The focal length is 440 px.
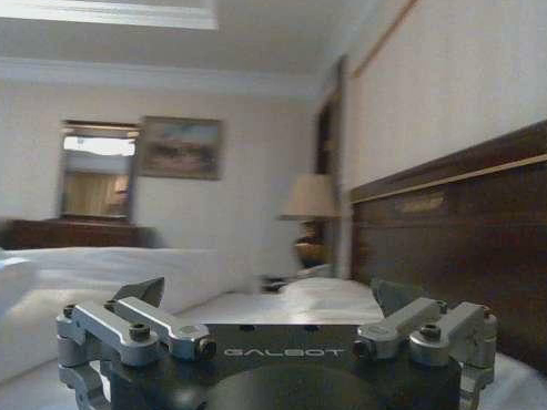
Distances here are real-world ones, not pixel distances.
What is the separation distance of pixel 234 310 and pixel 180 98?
2962mm

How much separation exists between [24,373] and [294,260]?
3423 mm

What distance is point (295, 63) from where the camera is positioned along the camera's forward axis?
4.04m

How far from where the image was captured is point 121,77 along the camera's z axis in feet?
13.90

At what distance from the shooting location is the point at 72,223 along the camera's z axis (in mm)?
3675

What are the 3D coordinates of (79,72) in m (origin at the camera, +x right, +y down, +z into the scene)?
(-1.953, -1.333, 4.204)

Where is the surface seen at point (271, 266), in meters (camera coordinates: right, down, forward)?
(-0.029, 0.594, 4.252)

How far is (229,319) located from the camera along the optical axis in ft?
5.45

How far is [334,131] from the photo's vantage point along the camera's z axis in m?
3.28

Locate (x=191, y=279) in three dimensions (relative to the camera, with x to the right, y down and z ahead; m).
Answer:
(-0.336, 0.304, 1.766)

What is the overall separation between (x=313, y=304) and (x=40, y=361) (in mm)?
955

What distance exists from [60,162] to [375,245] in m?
3.32

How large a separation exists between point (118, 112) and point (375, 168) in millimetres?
2909

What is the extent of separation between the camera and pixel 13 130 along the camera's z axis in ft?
13.52

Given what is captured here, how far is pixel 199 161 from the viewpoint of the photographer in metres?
4.25

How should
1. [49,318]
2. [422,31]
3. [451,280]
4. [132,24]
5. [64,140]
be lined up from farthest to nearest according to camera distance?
[64,140]
[132,24]
[422,31]
[451,280]
[49,318]

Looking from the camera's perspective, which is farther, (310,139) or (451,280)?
(310,139)

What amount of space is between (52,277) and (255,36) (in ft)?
9.27

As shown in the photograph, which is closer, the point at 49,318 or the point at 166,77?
the point at 49,318

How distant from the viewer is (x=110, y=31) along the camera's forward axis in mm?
3453

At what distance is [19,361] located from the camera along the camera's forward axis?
34.77 inches

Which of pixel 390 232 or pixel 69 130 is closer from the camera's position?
pixel 390 232

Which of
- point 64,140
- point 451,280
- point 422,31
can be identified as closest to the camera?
point 451,280
